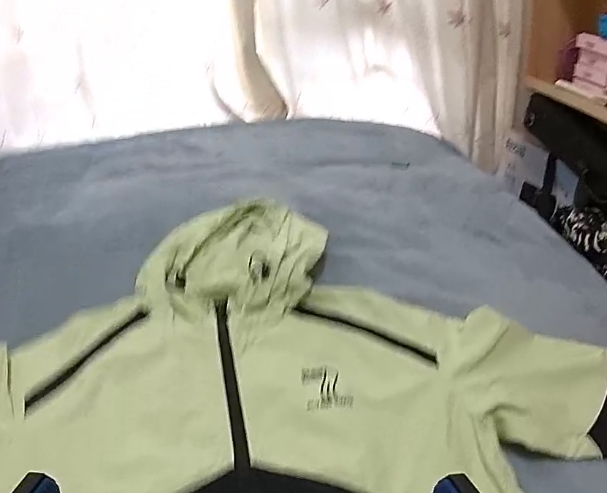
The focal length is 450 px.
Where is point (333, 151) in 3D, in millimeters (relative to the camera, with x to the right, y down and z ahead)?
(79, -243, 1125)

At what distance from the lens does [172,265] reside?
62.9cm

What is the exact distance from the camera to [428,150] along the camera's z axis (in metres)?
1.198

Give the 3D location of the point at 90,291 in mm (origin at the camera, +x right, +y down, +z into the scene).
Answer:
(-317, 57, 616)

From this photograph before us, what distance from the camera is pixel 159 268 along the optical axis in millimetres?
617

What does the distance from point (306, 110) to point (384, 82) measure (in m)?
0.296

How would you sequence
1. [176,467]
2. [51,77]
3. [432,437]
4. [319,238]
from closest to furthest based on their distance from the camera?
[176,467] → [432,437] → [319,238] → [51,77]

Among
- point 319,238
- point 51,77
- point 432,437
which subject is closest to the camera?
point 432,437

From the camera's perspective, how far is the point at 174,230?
30.13 inches

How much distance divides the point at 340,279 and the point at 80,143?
0.963 metres

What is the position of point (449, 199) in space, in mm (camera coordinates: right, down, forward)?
(313, -110, 932)

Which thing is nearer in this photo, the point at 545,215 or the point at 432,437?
the point at 432,437

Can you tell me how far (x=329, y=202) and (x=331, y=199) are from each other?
0.022 meters

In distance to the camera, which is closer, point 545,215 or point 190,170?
point 190,170

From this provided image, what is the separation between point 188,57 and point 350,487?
126.8 cm

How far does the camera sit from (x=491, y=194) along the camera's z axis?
3.232ft

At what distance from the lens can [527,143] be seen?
4.394 ft

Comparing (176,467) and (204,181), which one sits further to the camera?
(204,181)

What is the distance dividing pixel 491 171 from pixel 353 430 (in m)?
1.348

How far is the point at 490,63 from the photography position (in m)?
1.345

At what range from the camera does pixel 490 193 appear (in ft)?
3.254

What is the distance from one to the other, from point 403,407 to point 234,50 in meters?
1.165

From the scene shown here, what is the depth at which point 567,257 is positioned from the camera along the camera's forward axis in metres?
0.788
